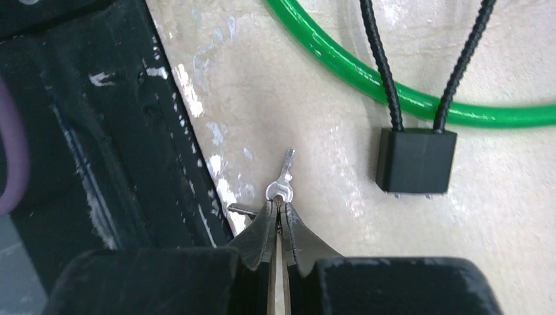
Query: Give me the range from the camera to the spot at pixel (101,175). Use millimeters. Just the number.
Result: 153
Query: Find the distance between the spot at pixel (455,119) and the camera. Use millimeters. Just the number.
Result: 144
Query: If I drew a straight line from the spot at pixel (101,175) to the spot at pixel (111,58), how long would it be in millimeters? Just the number.
Result: 62
Query: Find the depth of the spot at pixel (254,226). Use millimeters. Just the number.
Result: 104
Query: How far is the spot at pixel (347,23) from where the picture was taken in millimeters? Just the number.
Result: 146
Query: camera to the spot at pixel (111,58) distance pls
Use millimeters. Just the number.
Result: 147
Query: depth from camera for the spot at pixel (287,188)
Use millimeters. Just the number.
Result: 156
